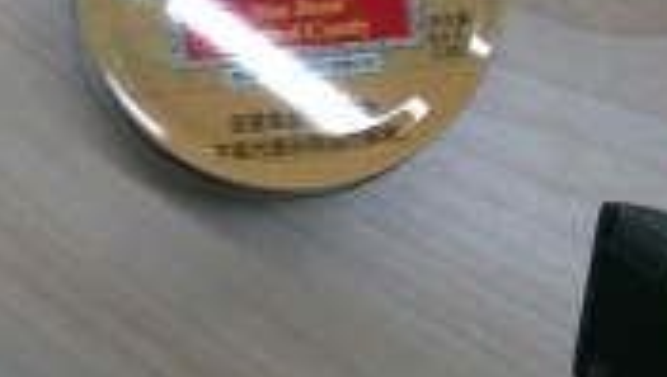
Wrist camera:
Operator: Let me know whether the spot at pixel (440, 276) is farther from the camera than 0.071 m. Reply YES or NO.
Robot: YES.
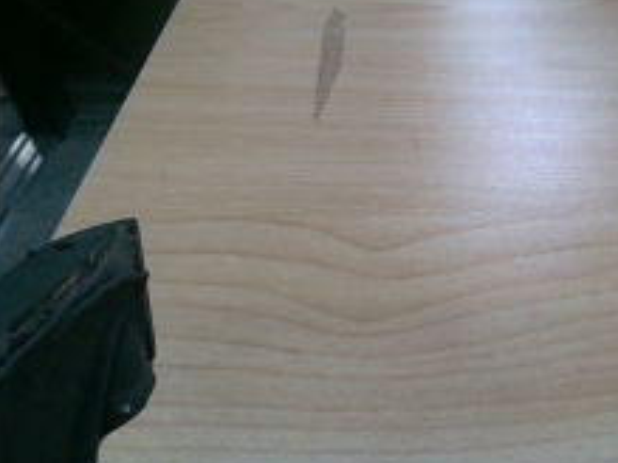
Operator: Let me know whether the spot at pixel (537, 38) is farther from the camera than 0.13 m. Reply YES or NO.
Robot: YES.
